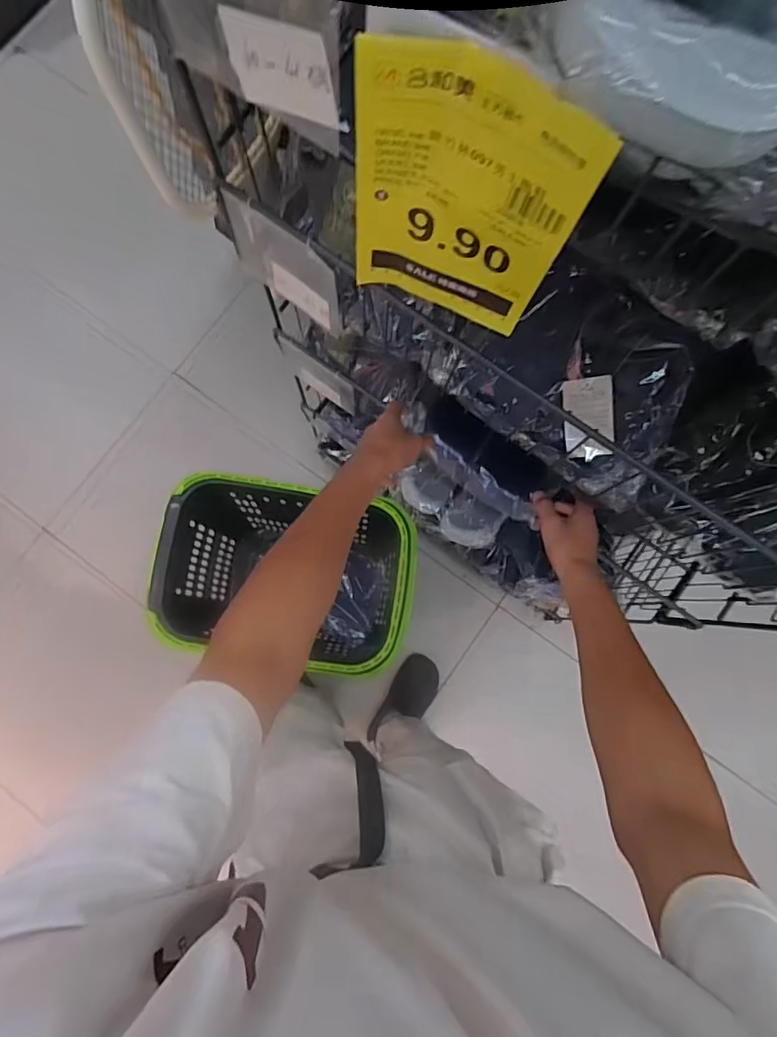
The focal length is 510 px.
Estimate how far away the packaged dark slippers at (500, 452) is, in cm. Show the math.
Edges: (414, 391), (571, 504)
True span ≈ 27.0 cm
Span in the image = √((571 − 414)² + (504 − 391)²) = 193 px
Depth = focal length × true span / span in the image = 510 × 27.0 / 193 = 71.3 cm
